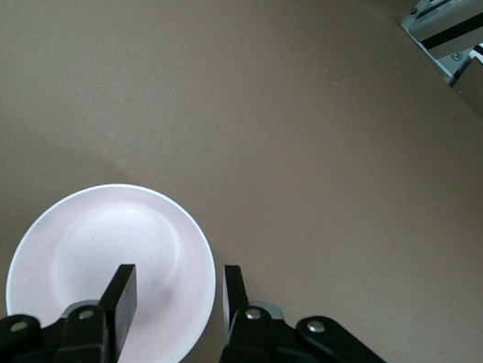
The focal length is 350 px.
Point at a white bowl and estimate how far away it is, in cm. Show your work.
Location: (106, 226)
Opposite edges: (29, 229), (210, 310)
Span in the image = √((210 - 29)² + (310 - 229)²) = 198 px
True span ≈ 12.4 cm
Distance = focal length × true span / span in the image = 350 × 12.4 / 198 = 21.9 cm
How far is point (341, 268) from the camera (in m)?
0.285
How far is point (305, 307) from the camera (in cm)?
27.7
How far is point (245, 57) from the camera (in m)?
0.284
